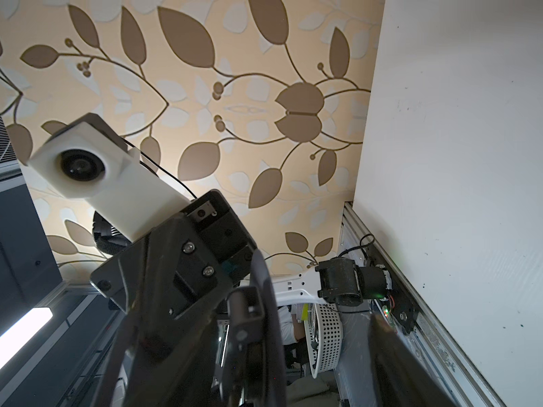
Question: What's the z-distance of point (526, 375) from the camera? Spell it out.
Answer: twenty-two centimetres

Question: Point (219, 366) is how far from point (374, 122)? Spell it out.
Answer: sixty centimetres

Question: What is the depth value of point (502, 255)? Spell it out.
Answer: twenty-four centimetres

Question: Point (502, 255) from point (344, 211), distance? Spell it out.
Answer: fifty-two centimetres

Question: which is nearer, point (458, 165) or point (374, 122)
Answer: point (458, 165)

Question: What's the z-distance of point (219, 366) from the camera? Spell it out.
Answer: eleven centimetres

Question: Is the gap between the camera and point (467, 257) smaller than 10 centimetres? Write 1 for yes and 0 for no.
Answer: 0

